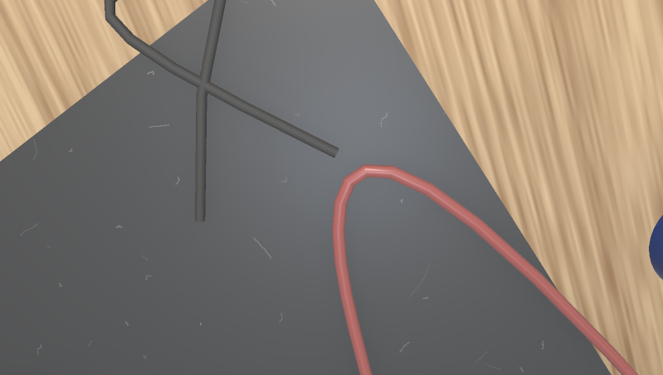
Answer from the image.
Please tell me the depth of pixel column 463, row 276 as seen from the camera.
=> ~234 mm
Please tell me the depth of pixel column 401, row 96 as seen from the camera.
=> ~214 mm
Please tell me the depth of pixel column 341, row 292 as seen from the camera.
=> ~232 mm
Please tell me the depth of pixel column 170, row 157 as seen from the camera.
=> ~224 mm
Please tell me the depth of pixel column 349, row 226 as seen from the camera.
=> ~229 mm
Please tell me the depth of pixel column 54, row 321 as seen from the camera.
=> ~247 mm
